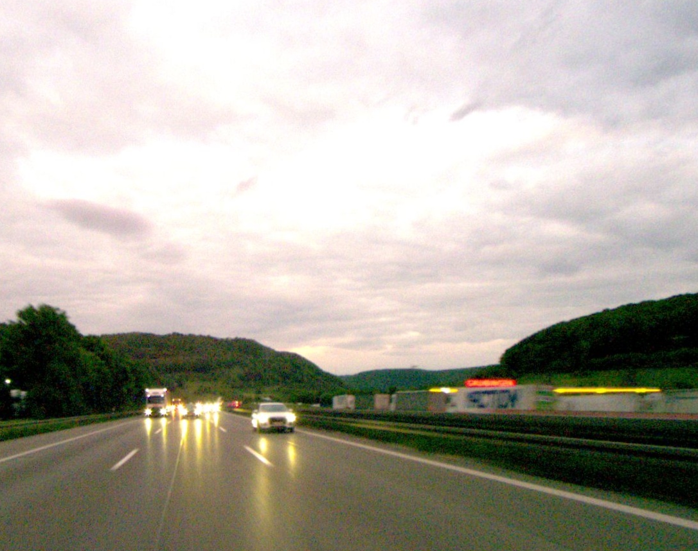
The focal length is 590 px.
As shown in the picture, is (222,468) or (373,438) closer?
(222,468)

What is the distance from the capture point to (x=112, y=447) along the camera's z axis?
20480 mm

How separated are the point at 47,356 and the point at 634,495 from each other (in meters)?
52.1

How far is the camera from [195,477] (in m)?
12.0

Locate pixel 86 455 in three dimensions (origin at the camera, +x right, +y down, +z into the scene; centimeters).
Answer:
(-850, 568, 1729)

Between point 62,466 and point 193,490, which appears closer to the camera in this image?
point 193,490

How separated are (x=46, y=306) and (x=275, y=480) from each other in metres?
49.5

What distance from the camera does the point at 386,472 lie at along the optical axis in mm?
13131

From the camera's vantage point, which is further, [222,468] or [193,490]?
[222,468]

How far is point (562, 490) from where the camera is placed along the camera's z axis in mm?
10807

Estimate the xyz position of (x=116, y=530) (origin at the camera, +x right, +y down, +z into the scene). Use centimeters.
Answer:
(-295, 324, 673)

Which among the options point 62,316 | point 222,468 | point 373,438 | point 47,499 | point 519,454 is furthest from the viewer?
point 62,316

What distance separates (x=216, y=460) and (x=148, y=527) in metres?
8.95

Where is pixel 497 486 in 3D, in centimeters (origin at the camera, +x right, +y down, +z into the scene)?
(265, 384, 1122)

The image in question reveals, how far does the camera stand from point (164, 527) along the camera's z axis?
693cm

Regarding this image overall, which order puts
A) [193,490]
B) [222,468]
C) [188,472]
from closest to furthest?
[193,490] < [188,472] < [222,468]

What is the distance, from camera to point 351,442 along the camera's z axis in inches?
877

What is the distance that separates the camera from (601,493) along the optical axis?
34.7 feet

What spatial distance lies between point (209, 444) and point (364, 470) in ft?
32.9

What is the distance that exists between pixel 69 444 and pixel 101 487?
13828mm

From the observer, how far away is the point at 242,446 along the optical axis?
20.5 metres

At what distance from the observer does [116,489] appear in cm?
1021

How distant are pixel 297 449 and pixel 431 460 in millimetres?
4969
